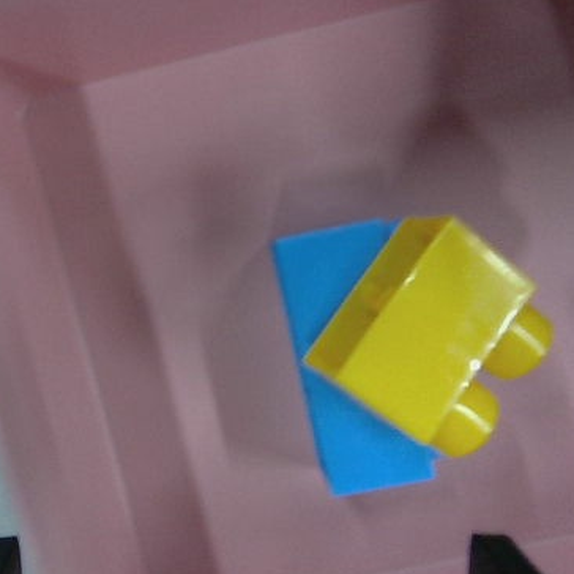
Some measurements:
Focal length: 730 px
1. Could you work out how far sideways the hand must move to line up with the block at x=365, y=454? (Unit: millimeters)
Around 49 mm right.
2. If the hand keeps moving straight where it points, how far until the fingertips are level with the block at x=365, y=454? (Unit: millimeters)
Something like 103 mm.
